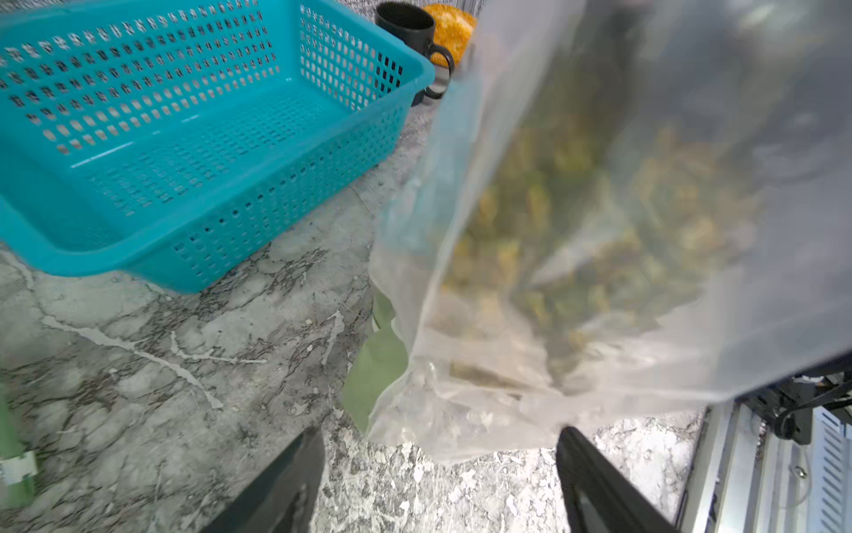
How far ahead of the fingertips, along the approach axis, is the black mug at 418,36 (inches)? 16.0 in.
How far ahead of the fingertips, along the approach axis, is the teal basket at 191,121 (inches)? 12.9 in.
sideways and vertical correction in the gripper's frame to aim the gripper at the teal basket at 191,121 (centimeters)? Left by 29.0 cm / up by 7.8 cm.
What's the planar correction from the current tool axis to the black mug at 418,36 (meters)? Left by 0.022 m / up by 0.169 m.
